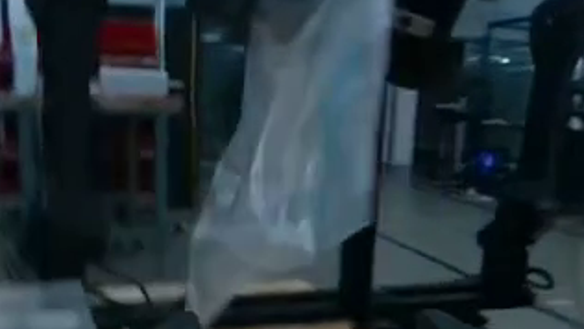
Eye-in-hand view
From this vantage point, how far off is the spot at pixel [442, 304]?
80.6 centimetres
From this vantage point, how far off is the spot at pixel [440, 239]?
421.2 centimetres
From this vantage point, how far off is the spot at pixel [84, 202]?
62.7 centimetres
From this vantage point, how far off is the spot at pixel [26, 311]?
56.3 centimetres
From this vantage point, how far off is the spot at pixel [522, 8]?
533.8 centimetres
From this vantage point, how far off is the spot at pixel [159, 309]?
70.0 centimetres
